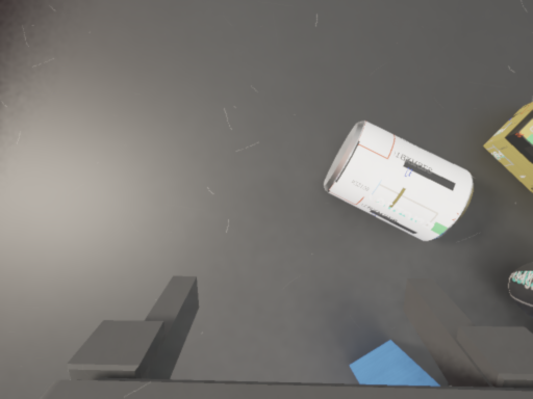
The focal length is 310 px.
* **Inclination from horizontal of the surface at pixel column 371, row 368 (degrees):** 90
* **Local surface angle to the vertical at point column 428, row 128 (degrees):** 90
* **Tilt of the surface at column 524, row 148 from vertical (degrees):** 0
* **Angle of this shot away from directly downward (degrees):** 6
